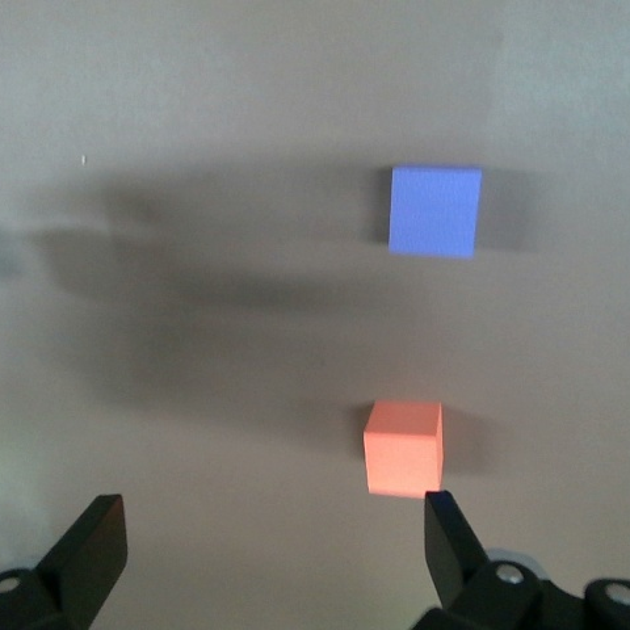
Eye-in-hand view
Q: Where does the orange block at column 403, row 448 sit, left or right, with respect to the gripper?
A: Right
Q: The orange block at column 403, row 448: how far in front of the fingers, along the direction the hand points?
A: About 25.7 centimetres
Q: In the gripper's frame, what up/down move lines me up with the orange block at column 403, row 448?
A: Down 8.1 centimetres
